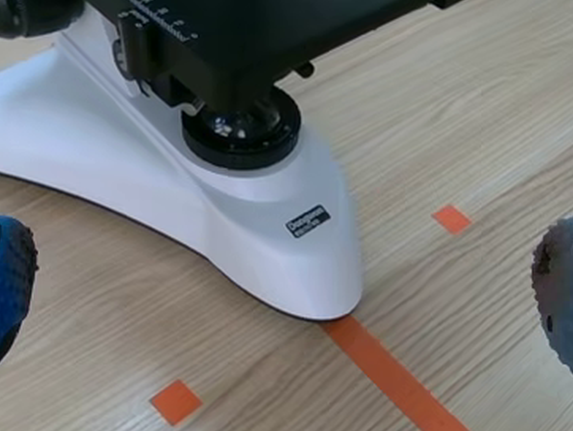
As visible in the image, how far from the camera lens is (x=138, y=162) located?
339 millimetres

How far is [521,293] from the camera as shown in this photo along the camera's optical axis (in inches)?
15.01

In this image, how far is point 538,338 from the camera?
36.2 cm

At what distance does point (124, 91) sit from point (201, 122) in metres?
0.06

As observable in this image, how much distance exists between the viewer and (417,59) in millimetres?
533

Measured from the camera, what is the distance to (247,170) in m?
0.33

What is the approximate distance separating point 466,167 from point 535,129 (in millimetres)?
77

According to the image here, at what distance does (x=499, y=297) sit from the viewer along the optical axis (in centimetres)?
37.8

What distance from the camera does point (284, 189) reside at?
0.33m

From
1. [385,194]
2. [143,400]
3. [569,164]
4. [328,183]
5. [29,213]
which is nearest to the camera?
[143,400]

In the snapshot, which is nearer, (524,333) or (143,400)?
(143,400)

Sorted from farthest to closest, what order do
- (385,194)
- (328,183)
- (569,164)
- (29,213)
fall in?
(569,164), (385,194), (29,213), (328,183)

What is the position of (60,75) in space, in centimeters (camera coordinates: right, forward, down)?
(-14.0, 37.9, -8.7)

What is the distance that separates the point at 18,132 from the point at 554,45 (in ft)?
1.48

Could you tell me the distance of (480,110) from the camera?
0.49 metres

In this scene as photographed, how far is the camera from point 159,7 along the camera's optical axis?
23.8 cm

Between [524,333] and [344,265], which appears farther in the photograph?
[524,333]

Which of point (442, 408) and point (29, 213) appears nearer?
point (442, 408)

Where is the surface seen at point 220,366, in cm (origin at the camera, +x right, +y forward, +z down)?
(-3.5, 32.8, 8.1)

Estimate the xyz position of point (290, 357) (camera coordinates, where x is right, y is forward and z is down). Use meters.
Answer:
(0.002, 0.336, 0.077)

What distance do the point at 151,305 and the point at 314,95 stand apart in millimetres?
222

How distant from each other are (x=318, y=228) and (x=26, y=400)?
17.5 cm

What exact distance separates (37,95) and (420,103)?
0.28 meters
